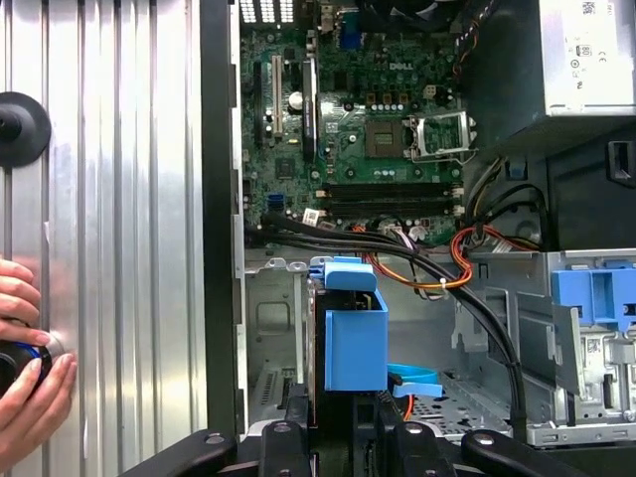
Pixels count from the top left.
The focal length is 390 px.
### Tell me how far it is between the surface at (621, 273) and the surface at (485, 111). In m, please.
0.198

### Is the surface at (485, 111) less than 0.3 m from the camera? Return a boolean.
False

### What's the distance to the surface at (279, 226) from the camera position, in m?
0.363

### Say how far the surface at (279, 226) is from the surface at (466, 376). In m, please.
0.268

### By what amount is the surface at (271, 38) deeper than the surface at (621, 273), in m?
0.147

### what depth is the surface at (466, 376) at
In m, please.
0.433

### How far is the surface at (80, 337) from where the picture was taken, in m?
0.426

